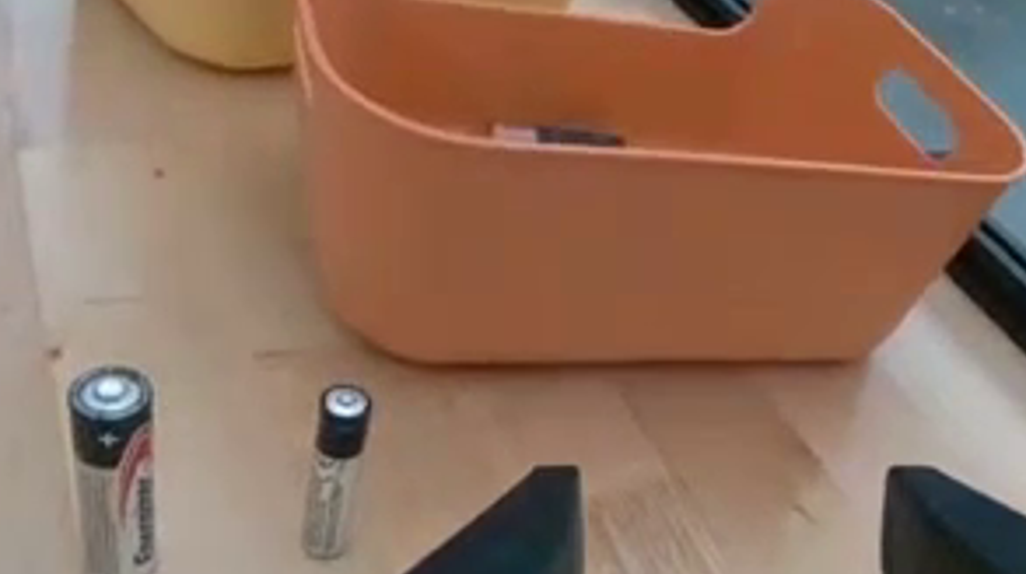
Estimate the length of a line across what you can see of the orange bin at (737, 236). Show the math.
Actual size ≈ 18.1 cm
Edges: (303, 121), (983, 216)
Size in the image = √((983 − 303)² + (216 − 121)²) = 687 px
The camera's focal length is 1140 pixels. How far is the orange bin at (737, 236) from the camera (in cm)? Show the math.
Depth = focal length × actual size ÷ size in the image = 1140 × 18.1 ÷ 687 = 30.0 cm
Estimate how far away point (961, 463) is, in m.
0.34
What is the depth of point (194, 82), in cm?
38.5
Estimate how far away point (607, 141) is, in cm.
40.3
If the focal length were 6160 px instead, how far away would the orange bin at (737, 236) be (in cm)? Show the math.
Depth = focal length × actual size ÷ size in the image = 6160 × 18.1 ÷ 687 = 162.3 cm
